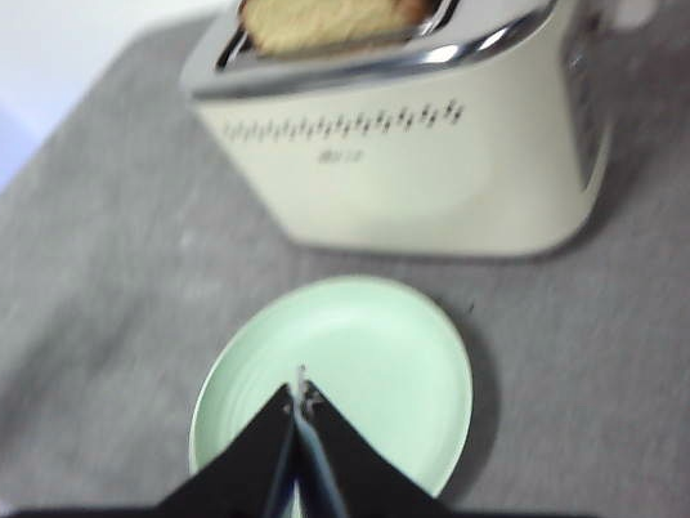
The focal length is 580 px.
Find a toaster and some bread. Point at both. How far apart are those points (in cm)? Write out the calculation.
Toaster: at (452, 135), depth: about 31.8 cm
Bread: at (290, 16), depth: about 33.3 cm
Difference in the image plane: about 11.4 cm
Depth difference = 33.3 - 31.8 = 1.5 cm
Straight-line distance = sqrt(difference in the image plane^2 + depth difference^2) = sqrt(11.4^2 + 1.5^2) = 11.5 cm
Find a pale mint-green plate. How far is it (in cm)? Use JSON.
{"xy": [372, 342], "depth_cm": 41.8}
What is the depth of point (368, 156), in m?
0.356
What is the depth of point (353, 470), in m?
0.091
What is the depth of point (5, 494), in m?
0.498
